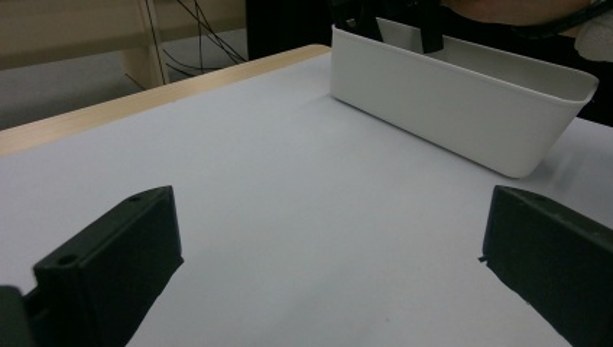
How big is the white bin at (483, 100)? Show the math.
True size ≈ 25.6 cm
Edge pixels: (333, 68), (563, 128)
Size in pixels = sqrt((563 - 333)^2 + (128 - 68)^2) = 238 px
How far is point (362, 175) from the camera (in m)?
0.323
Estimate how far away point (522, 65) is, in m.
0.357
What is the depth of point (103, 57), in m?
2.146
